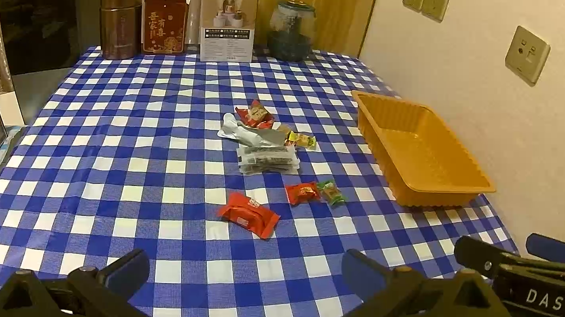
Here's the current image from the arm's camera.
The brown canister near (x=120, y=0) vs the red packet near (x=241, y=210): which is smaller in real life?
The red packet
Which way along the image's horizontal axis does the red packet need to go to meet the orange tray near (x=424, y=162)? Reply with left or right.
Right
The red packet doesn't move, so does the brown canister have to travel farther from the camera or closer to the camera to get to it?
Closer
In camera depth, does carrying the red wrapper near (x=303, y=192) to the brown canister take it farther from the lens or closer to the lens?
Farther
